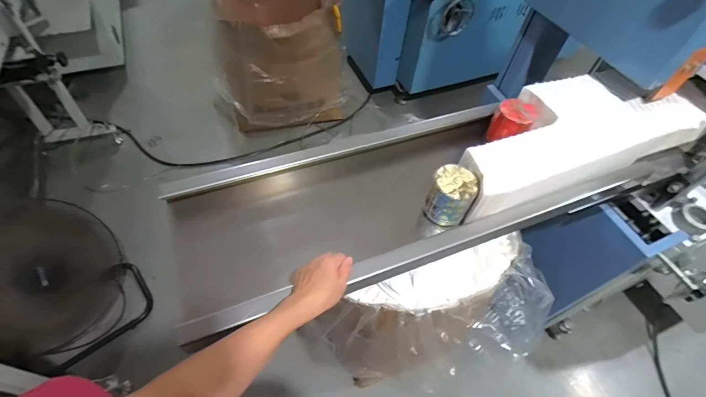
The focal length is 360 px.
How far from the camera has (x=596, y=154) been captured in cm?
70.9

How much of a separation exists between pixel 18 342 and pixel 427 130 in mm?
1350

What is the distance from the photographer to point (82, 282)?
1.29m

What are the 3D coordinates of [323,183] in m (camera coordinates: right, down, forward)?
(-0.066, -0.034, 0.802)

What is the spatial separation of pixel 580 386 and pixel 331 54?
5.930 feet

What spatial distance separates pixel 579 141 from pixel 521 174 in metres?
0.18

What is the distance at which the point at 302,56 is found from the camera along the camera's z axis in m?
1.63

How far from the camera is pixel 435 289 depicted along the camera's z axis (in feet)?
2.79

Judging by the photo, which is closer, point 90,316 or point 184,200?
point 184,200

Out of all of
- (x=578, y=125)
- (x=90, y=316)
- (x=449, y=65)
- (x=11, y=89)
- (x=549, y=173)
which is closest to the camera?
(x=549, y=173)

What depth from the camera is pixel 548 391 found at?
4.388 ft

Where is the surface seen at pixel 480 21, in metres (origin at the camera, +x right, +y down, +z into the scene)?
(0.687, -0.956, 1.922)

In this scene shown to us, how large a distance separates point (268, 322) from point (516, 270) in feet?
2.18

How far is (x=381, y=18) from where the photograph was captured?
6.136 feet

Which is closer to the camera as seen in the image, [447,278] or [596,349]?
[447,278]

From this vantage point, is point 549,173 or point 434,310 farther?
point 434,310

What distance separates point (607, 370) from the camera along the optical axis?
137.8 centimetres

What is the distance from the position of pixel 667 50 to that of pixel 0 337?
1.82m

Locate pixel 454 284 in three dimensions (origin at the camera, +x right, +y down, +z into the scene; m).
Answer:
(0.243, 0.207, 0.855)

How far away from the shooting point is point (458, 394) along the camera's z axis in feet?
4.42

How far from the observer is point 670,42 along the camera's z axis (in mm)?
686

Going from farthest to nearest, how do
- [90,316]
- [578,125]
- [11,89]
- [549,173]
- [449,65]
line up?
[449,65]
[11,89]
[90,316]
[578,125]
[549,173]

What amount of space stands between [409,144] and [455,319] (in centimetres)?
40.9
